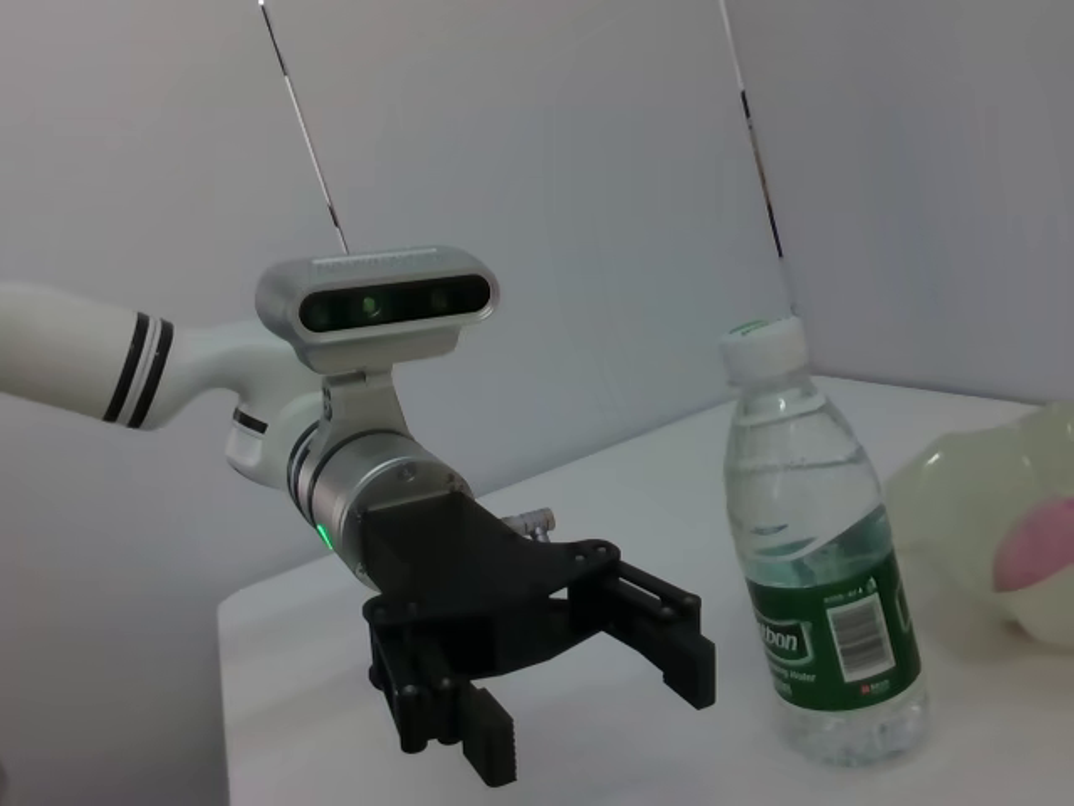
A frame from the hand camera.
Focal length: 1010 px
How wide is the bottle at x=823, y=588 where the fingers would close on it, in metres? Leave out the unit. 0.058
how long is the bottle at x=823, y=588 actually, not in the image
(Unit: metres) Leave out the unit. 0.177
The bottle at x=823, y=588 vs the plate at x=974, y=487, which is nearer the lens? bottle
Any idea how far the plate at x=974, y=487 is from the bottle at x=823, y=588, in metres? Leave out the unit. 0.198
